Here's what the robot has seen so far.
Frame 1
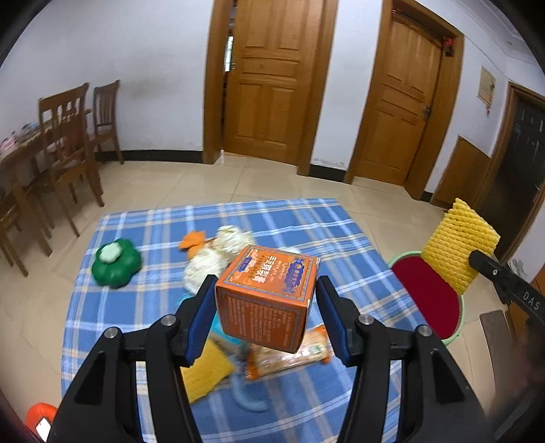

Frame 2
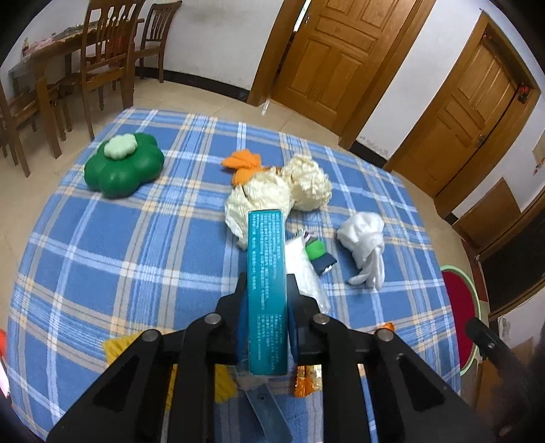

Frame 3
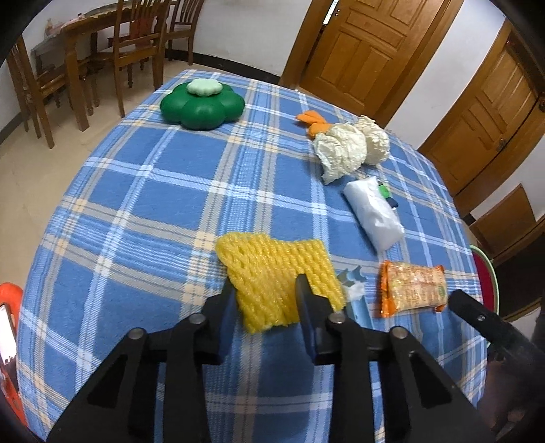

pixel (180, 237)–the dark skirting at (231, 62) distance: 2096mm
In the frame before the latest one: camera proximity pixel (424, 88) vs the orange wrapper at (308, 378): the orange wrapper at (308, 378)
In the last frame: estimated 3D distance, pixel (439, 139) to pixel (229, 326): 2249mm
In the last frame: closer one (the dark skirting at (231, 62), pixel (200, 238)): pixel (200, 238)
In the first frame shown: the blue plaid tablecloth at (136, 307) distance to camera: 234mm
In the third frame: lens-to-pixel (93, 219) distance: 115mm
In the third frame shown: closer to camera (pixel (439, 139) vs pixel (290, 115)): pixel (290, 115)
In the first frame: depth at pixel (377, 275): 331mm
